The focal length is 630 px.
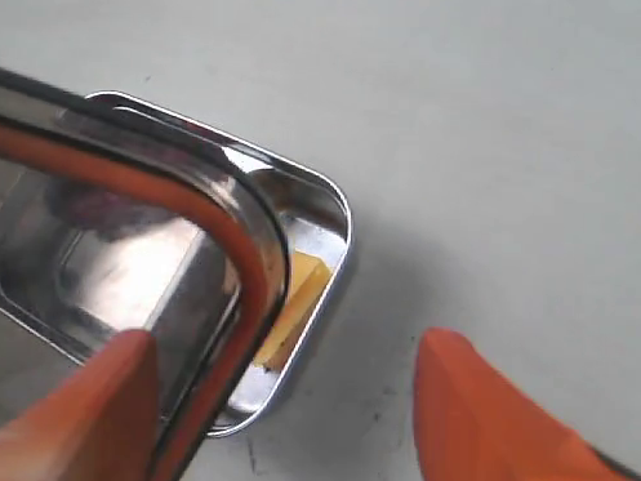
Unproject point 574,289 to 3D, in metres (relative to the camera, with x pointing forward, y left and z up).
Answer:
(0.348, -0.135, -0.026)

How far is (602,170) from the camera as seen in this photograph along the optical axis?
1.185 feet

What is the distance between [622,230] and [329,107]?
19.0 centimetres

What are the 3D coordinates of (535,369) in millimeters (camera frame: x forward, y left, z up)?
(342, -112, -67)

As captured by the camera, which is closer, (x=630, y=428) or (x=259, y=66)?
(x=630, y=428)

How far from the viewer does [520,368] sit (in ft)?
1.129

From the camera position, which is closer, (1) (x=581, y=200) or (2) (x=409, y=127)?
(1) (x=581, y=200)

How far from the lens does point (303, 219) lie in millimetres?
400

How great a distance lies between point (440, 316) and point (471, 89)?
14.3cm

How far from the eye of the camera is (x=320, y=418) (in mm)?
365

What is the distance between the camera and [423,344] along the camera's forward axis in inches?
4.51

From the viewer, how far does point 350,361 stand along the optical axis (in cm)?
37.0

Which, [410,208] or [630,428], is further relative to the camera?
[410,208]

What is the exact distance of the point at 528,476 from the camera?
0.076 metres

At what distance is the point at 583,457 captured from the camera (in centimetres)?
8.0

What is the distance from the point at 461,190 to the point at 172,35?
0.256 m

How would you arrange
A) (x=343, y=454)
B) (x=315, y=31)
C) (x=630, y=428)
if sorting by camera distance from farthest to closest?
(x=315, y=31), (x=343, y=454), (x=630, y=428)

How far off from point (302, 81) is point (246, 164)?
0.096 metres

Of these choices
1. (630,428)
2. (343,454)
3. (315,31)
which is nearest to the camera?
(630,428)

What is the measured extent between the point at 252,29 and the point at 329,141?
11.6 cm

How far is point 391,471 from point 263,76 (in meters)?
0.268

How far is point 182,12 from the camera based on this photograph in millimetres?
483

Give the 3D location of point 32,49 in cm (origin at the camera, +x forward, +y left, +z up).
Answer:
(51.9, 24.1, 16.0)
